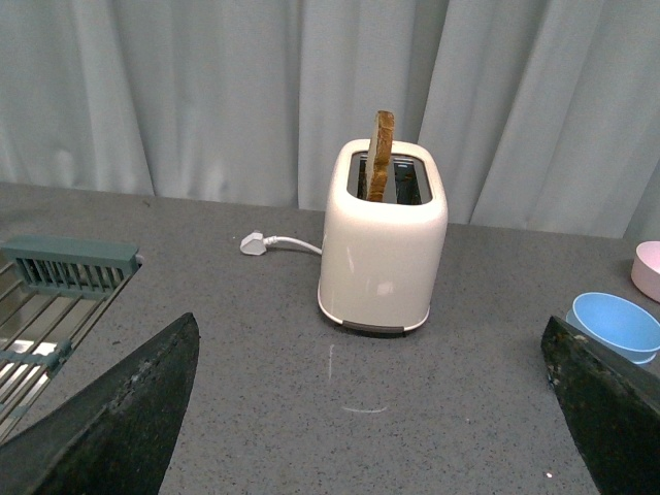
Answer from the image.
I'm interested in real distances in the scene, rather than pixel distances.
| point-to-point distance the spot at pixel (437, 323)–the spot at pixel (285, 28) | 475 millimetres. |
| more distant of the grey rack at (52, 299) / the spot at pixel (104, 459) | The grey rack at (52, 299). |
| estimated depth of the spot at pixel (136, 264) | 609 millimetres. |
